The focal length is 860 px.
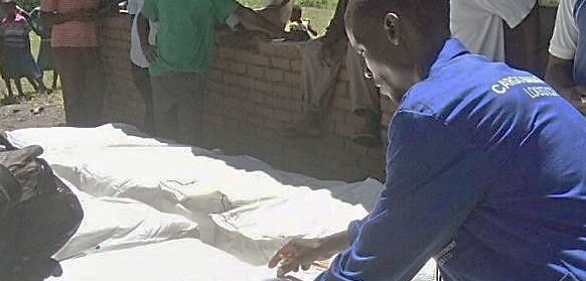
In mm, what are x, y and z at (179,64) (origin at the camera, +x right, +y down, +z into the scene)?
(-714, -479, 5611)

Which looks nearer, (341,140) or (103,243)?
(103,243)

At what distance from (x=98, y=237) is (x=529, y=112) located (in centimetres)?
179

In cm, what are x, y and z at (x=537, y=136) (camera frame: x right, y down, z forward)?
(39, -1, 135)

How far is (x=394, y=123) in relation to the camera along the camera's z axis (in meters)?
1.41

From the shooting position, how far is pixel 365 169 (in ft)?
17.2

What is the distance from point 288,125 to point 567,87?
3294 mm

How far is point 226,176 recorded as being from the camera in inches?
139

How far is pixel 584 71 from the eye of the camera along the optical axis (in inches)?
102

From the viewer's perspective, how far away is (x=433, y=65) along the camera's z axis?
4.92 feet

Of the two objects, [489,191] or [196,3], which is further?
[196,3]

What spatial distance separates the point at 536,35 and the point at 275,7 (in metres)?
5.43

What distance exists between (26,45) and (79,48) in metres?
3.93

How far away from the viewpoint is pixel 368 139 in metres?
4.87

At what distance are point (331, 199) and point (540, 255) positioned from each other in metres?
1.79

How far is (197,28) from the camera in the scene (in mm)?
5616

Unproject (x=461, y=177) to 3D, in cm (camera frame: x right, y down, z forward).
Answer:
(27, 6, 135)

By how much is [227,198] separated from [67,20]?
14.2ft

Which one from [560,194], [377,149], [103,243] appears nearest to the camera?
[560,194]

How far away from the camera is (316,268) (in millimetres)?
2440

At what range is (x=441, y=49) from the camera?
1.54 m

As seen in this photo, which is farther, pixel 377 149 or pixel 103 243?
pixel 377 149

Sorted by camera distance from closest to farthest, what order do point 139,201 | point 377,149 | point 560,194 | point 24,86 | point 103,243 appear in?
1. point 560,194
2. point 103,243
3. point 139,201
4. point 377,149
5. point 24,86
